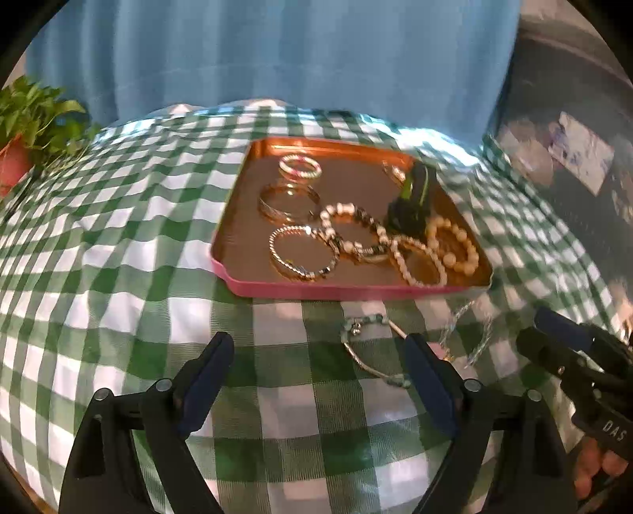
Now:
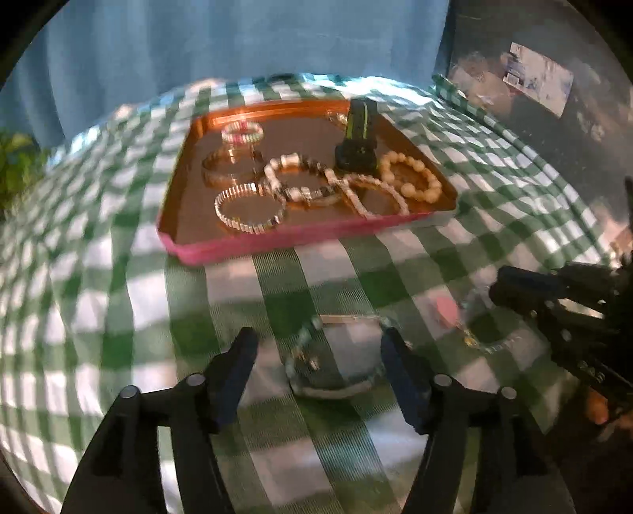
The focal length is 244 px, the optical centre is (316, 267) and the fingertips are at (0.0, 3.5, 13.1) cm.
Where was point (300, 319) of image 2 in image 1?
[337, 370]
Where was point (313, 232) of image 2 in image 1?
[360, 289]
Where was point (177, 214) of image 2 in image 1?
[228, 237]
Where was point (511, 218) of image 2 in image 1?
[535, 296]
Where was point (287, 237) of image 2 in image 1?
[335, 289]
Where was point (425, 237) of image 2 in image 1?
[457, 310]
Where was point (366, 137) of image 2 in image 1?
[422, 204]
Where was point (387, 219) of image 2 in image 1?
[427, 287]
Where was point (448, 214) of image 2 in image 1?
[481, 289]
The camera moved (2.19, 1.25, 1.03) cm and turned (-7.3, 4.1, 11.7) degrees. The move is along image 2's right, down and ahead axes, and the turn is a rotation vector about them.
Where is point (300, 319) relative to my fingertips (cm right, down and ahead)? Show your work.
Match in image 1: (337, 370)
Lens distortion: too large to triangulate
Estimated depth: about 13.2 cm
Right of the camera = (x - centre x) * depth / focal length = (300 - 316) * 13.2 / 244 = -0.9 cm
Down from the camera = (y - centre y) * depth / focal length = (319 - 267) * 13.2 / 244 = 2.8 cm
From the fingertips = (right, down, depth) - fingertips = (-0.9, 2.8, 13.2) - (0.0, 3.5, 13.1) = (-0.9, -0.7, 0.1) cm
Would closing now pinch that exact spot? yes
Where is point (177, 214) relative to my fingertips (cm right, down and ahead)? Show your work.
Match in image 1: (228, 237)
Lens distortion: too large to triangulate
Estimated depth: about 16.7 cm
Right of the camera: about -11.1 cm
Down from the camera: about -4.2 cm
From the fingertips = (right, down, depth) - fingertips = (-11.1, -4.2, 16.7) - (0.0, 3.5, 13.1) = (-11.1, -7.7, 3.6) cm
Would closing now pinch that exact spot? no
